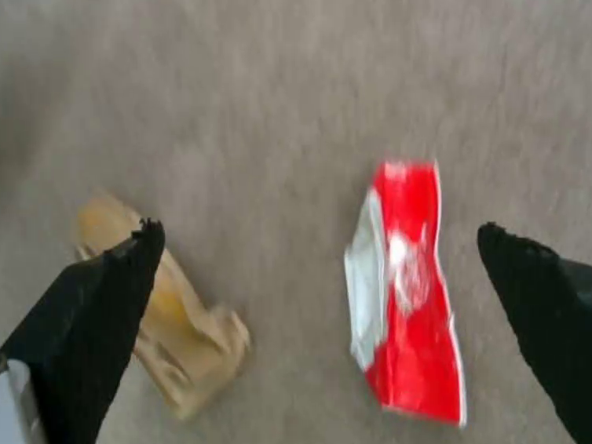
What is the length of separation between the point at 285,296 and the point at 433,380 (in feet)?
0.41

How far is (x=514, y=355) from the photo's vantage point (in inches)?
12.15

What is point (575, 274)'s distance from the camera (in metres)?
0.09

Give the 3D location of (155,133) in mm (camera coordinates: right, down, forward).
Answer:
(-138, -65, 375)

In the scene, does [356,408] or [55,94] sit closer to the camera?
[356,408]

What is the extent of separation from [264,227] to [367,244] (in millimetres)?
95

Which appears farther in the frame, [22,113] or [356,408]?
[22,113]

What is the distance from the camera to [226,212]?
1.153 ft

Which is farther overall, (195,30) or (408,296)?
(195,30)

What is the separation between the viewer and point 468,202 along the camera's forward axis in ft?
1.12

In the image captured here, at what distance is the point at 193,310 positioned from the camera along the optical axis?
30.4 centimetres

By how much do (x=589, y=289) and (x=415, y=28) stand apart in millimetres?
347

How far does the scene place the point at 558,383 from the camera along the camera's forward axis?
0.296 feet

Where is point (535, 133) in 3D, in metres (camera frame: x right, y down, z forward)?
(0.220, -0.061, 0.356)

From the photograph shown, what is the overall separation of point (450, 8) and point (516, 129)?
0.12m

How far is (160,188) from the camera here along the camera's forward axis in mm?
361

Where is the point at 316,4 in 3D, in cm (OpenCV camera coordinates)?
(2.1, -16.9, 40.3)

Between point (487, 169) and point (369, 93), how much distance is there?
119mm

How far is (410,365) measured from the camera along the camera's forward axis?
0.917 ft

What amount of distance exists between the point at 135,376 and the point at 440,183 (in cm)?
29.6

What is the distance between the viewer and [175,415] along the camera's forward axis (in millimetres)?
300
